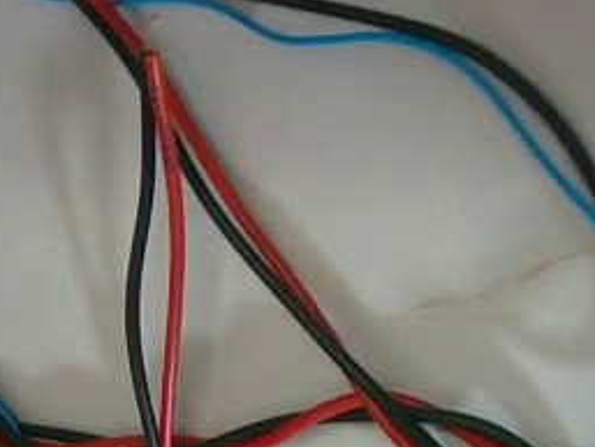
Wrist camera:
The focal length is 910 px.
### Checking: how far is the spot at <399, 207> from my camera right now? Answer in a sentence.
The picture puts the spot at <399, 207> at a depth of 18.2 centimeters.

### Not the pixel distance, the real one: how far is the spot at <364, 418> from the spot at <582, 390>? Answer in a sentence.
From the spot at <364, 418> to the spot at <582, 390> it is 4.4 centimeters.

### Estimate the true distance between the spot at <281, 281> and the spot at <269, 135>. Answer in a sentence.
Measured in 3D, the distance from the spot at <281, 281> to the spot at <269, 135> is 3.1 centimeters.

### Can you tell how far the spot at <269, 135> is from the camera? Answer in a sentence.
Judging by eye, the spot at <269, 135> is 19.4 centimeters from the camera.

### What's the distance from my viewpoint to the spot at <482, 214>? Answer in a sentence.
The z-distance from the camera to the spot at <482, 214> is 17.4 centimeters.

